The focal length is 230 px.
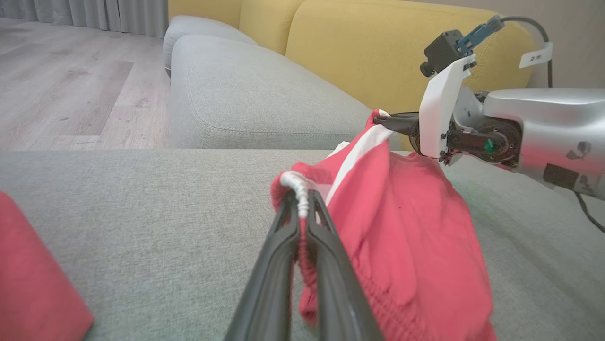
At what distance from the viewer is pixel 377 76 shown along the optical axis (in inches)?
30.26

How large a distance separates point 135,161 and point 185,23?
1725mm

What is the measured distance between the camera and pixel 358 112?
0.620 meters

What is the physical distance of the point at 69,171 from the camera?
0.582 feet

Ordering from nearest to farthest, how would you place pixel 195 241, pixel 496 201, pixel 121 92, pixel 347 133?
pixel 195 241, pixel 496 201, pixel 347 133, pixel 121 92

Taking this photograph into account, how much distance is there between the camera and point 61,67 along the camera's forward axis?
130.0 centimetres

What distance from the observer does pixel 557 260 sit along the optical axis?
0.232m

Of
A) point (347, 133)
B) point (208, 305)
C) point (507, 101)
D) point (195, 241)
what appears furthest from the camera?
point (347, 133)

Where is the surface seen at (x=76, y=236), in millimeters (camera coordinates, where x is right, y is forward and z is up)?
(-138, 134, -34)

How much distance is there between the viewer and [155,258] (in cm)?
13.6

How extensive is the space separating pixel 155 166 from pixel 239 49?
91.5 cm

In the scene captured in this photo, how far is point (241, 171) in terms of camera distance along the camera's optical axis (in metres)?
0.231

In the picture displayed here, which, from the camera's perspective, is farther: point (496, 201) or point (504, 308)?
point (496, 201)

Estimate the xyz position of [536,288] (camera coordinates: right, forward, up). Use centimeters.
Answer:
(20.4, 18.8, -9.3)

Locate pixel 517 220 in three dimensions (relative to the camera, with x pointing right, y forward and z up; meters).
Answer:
(0.272, 0.280, -0.050)

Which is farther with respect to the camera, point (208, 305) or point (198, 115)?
point (198, 115)

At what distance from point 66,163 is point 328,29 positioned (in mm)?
1105

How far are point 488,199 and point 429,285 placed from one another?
241mm

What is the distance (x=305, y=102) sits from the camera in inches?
21.82

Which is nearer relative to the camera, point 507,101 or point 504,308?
point 504,308

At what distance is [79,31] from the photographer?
2.170 m

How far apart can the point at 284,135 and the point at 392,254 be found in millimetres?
345

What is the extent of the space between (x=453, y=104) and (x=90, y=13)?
3.646 m
